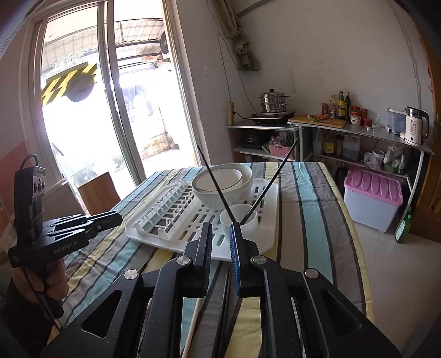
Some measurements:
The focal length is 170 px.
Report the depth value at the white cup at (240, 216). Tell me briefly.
32.4 cm, roughly.

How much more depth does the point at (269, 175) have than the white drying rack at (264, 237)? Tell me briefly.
Around 24.1 cm, I think.

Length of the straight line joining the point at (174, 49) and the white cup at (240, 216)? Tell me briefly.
Roughly 158.4 cm in a straight line.

